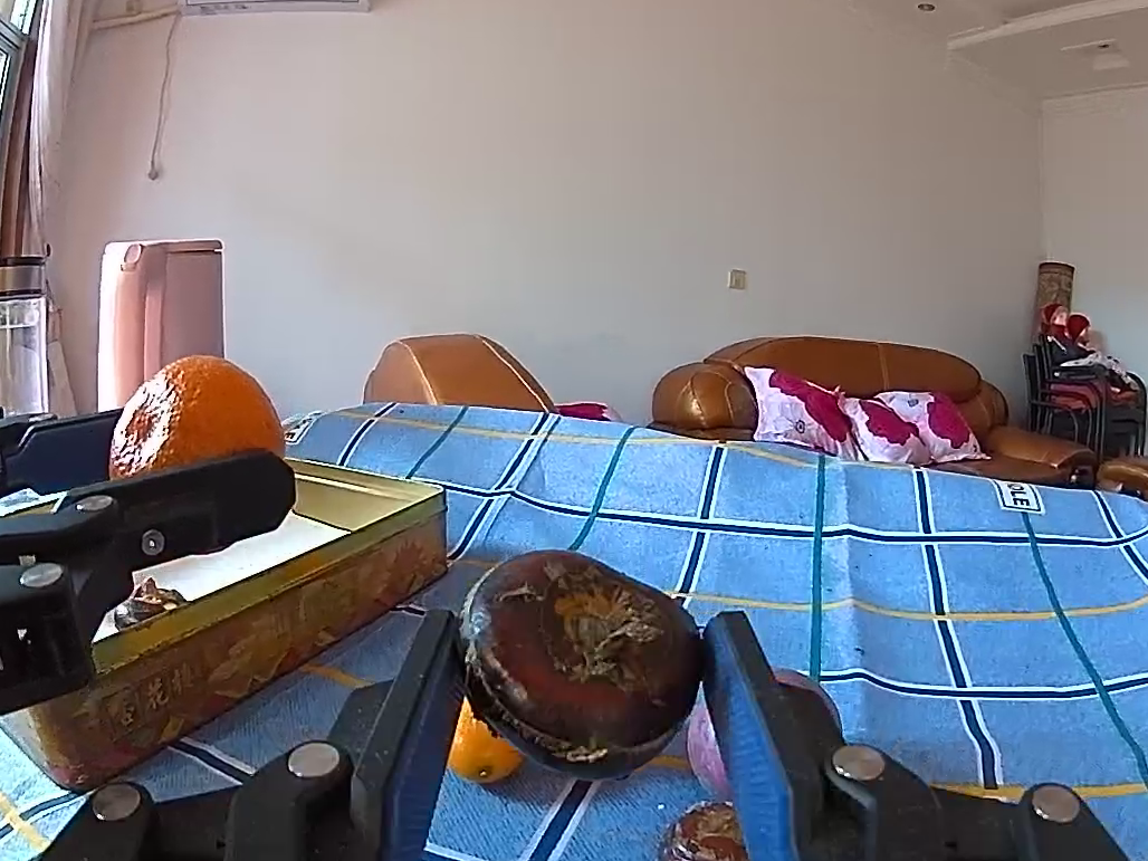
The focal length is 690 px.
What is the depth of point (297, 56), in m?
2.201
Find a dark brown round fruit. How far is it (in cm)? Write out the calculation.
Pixel: (581, 663)
Opposite edges: (462, 613), (685, 717)
Span in pixels = sqrt((685 - 462)^2 + (717 - 613)^2) = 246 px
True span ≈ 3.9 cm
Depth = focal length * true span / span in pixels = 690 * 3.9 / 246 = 10.9 cm
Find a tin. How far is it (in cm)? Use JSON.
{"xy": [305, 622], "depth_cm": 29.4}
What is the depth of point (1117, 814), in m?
0.171
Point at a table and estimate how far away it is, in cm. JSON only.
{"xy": [1075, 689], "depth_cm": 25.6}
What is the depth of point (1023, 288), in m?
3.667
